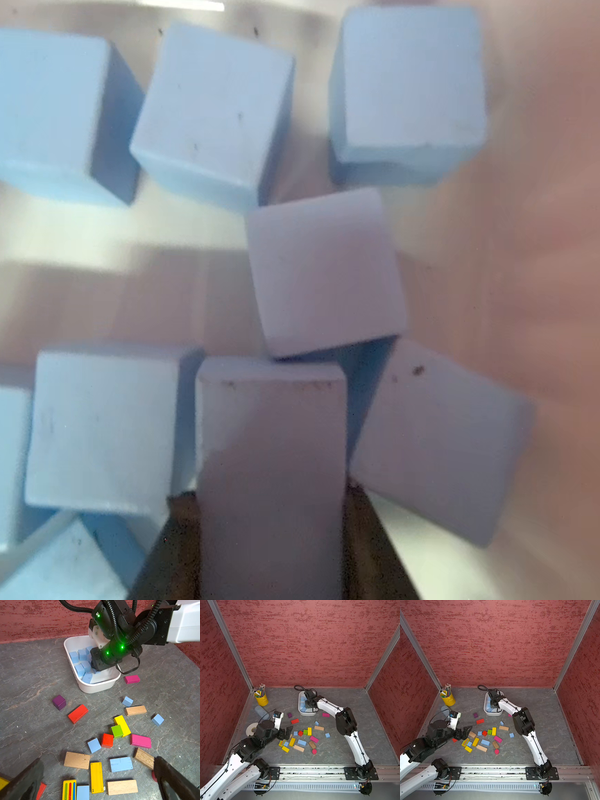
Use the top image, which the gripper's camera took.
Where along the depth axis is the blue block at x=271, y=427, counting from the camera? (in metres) ~0.088 m
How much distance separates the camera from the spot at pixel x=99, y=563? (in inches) ~4.2 in
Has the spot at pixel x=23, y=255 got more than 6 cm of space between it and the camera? Yes
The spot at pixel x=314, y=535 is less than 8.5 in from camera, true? Yes
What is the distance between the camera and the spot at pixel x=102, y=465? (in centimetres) ~9.2 cm
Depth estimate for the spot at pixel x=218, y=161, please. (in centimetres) ~9.6 cm
